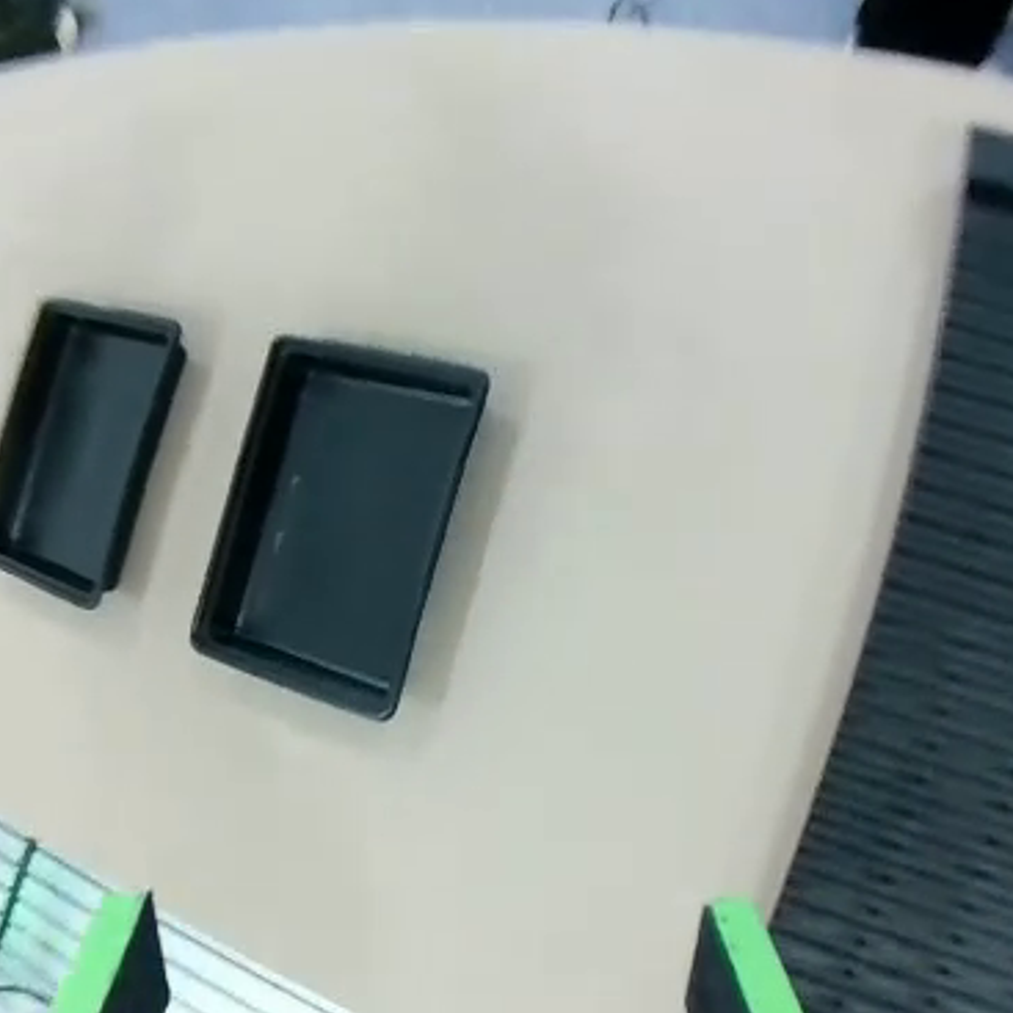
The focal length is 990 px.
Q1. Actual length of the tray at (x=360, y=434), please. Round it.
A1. About 19 cm.

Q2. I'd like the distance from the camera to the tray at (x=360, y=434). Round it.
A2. About 55 cm.

